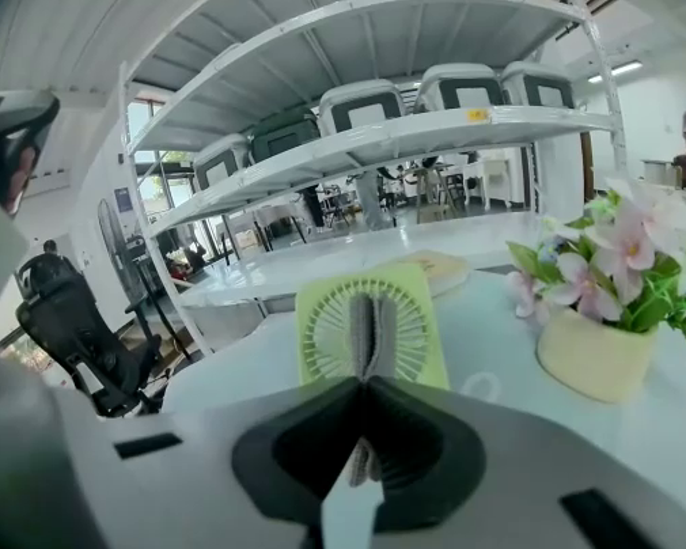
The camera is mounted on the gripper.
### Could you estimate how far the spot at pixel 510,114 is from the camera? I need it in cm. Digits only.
35.1

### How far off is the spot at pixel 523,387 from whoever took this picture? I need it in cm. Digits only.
14.6

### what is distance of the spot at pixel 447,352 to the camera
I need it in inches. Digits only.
9.0

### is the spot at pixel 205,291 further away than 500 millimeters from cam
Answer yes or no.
yes

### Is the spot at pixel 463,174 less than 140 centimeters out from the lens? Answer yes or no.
no

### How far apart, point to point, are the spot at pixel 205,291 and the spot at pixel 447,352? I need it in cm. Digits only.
100.8

